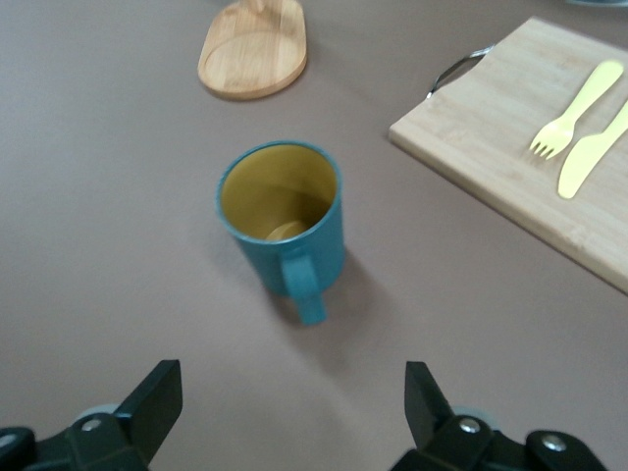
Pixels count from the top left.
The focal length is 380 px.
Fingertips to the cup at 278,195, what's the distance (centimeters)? around 17.3cm
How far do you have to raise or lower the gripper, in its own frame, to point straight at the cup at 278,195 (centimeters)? 8.5cm up
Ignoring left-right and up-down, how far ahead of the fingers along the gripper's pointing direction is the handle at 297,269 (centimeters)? around 6.5cm
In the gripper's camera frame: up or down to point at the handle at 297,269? up
